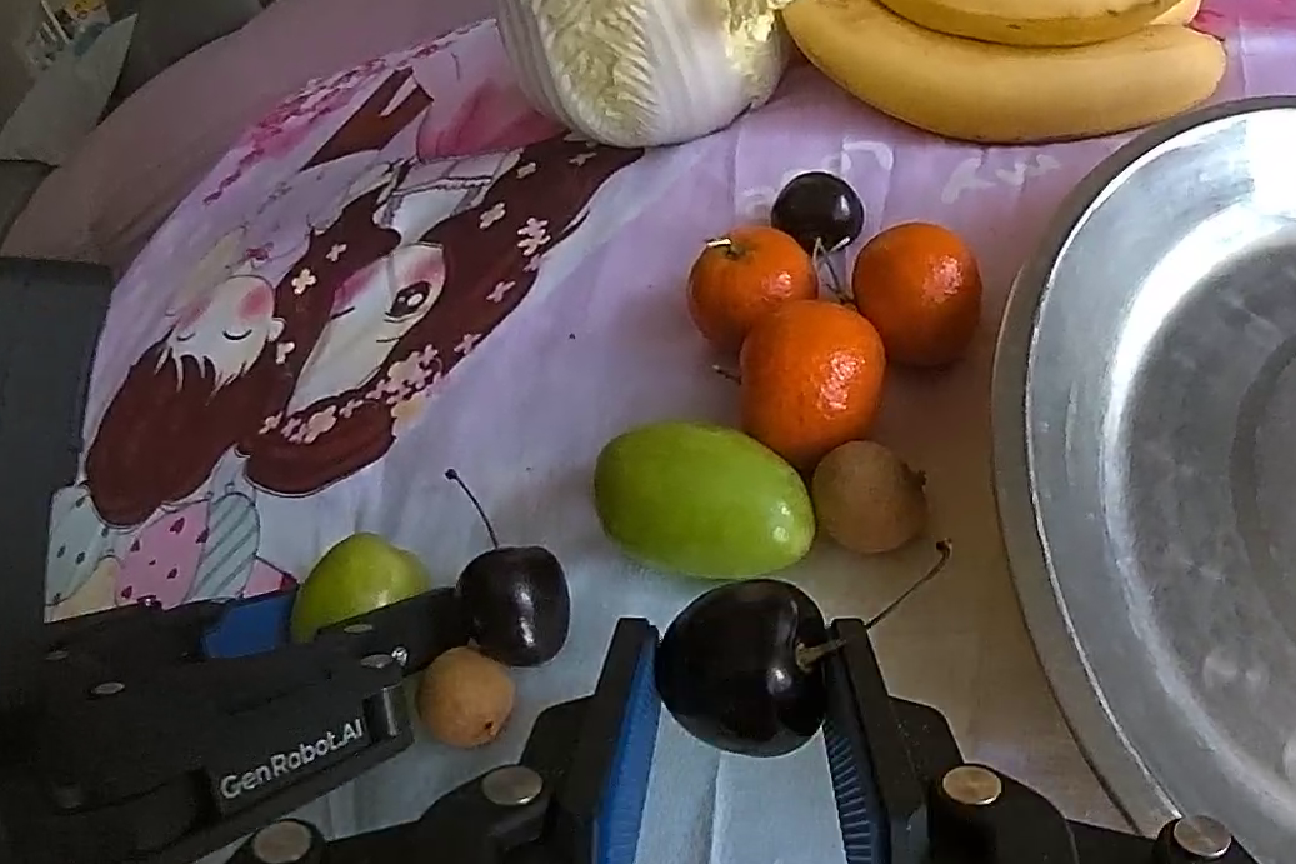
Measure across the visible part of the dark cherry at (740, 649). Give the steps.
True size ≈ 2.7 cm
Endpoints: (739, 751), (742, 582)
Apparent size = √((742 − 739)² + (751 − 582)²) = 169 px
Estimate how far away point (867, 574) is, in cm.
17.3
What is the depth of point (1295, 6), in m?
0.24
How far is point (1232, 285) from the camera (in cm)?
18.0
